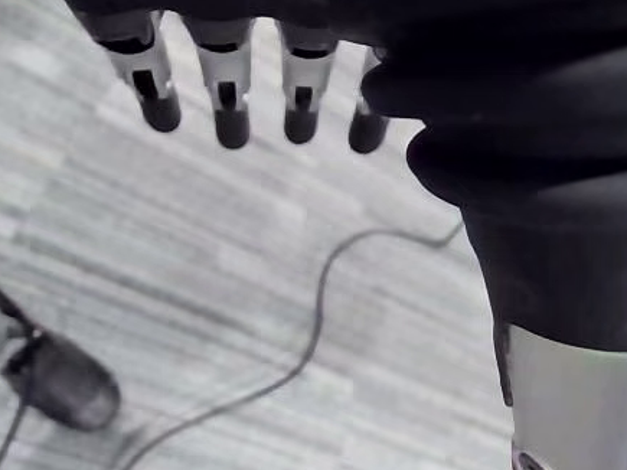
* **the spot at (598, 265) or the spot at (205, 28) in front:** The spot at (598, 265)
* **distance from camera to the spot at (85, 415):** 45.5 centimeters
* **the spot at (98, 94) depth value:** 56.8 centimeters
